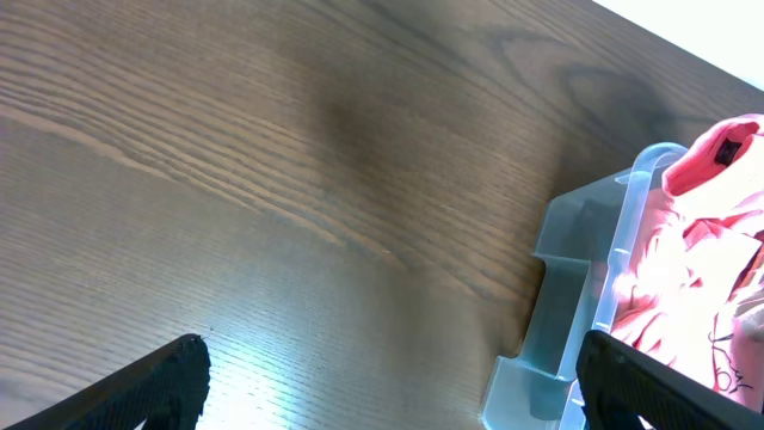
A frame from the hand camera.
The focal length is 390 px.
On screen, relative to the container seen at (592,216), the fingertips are lower.
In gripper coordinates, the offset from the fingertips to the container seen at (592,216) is 0.175 meters to the right, 0.071 meters down and 0.220 meters forward.
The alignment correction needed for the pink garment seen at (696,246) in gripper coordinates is 0.206 meters to the right and 0.057 meters down.
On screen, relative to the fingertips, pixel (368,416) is lower.
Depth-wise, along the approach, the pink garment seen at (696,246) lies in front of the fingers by 0.147 meters.
